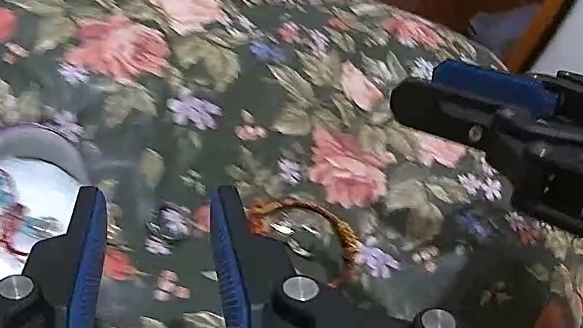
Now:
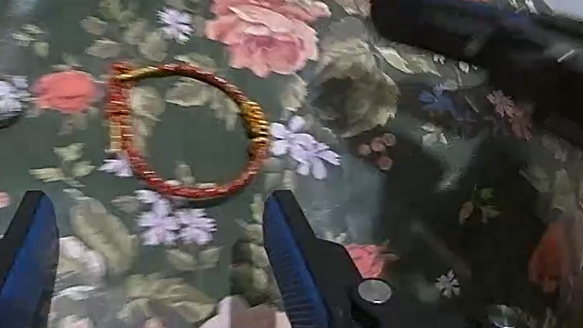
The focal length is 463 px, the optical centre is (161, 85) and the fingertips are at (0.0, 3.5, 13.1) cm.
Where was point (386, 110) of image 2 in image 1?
[432, 230]
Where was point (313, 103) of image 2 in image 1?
[382, 227]
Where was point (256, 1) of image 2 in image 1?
[343, 152]
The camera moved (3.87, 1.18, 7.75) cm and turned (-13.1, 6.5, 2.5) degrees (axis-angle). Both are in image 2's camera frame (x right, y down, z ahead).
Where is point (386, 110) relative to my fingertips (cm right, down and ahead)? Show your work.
Same point in image 1: (432, 230)
Lens distortion: too large to triangulate
Depth ~ 17.0 cm
Right of the camera ~ 9.0 cm
Down from the camera ~ 1.0 cm
Offset = (right, down, depth) - fingertips = (9.0, 1.0, 17.0) - (0.0, 3.5, 13.1) = (9.0, -2.5, 3.9) cm
Would closing now pinch that exact spot? no
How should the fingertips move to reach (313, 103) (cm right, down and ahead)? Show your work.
Same point in image 1: (382, 227)
Lens distortion: too large to triangulate
Depth ~ 17.9 cm
Right of the camera ~ 6.1 cm
Down from the camera ~ 0.7 cm
Offset = (right, down, depth) - fingertips = (6.1, 0.7, 17.9) - (0.0, 3.5, 13.1) = (6.1, -2.8, 4.8) cm
Would closing now pinch that exact spot? no
